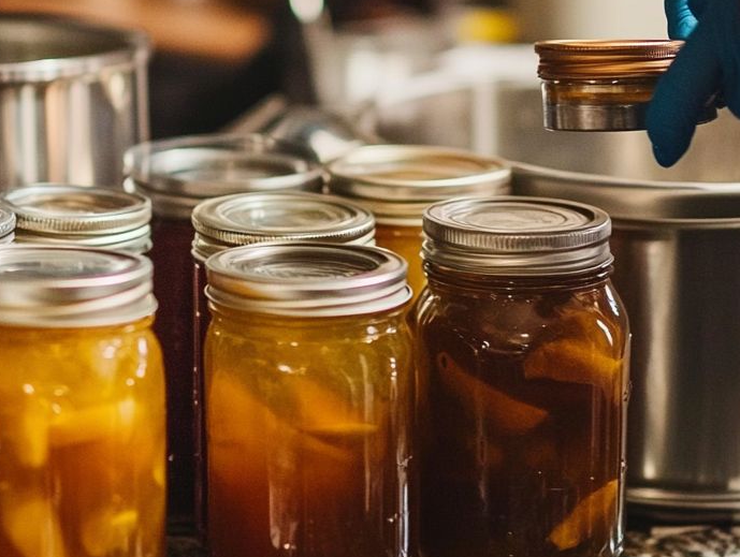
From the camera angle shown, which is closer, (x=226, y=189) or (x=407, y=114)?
(x=226, y=189)

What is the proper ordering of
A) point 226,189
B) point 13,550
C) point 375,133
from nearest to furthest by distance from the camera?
1. point 13,550
2. point 226,189
3. point 375,133

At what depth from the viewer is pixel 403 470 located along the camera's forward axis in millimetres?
855

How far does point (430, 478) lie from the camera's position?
0.90 m

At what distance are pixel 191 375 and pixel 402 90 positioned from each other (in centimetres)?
46

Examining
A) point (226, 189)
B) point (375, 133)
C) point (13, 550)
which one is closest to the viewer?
point (13, 550)

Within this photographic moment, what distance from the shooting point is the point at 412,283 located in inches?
38.3

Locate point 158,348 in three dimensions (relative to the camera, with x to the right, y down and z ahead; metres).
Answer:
(-0.11, 0.04, 0.81)

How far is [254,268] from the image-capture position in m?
0.86

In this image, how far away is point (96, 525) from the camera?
2.53 ft

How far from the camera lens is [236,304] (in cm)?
81

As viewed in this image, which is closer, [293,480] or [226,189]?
[293,480]

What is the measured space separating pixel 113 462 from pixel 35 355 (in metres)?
0.07

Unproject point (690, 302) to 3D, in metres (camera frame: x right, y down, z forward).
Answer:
(0.20, 0.01, 0.97)

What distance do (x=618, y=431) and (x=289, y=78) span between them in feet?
3.41

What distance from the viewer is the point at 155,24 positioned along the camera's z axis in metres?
2.58

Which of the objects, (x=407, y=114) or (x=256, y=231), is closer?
(x=256, y=231)

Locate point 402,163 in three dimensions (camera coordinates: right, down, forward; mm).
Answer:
(23, -82, 1081)

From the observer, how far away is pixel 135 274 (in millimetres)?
761

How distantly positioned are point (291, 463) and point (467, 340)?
12 centimetres

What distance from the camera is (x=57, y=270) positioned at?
30.8 inches

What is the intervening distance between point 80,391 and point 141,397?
37mm

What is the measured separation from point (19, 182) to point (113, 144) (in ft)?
0.29
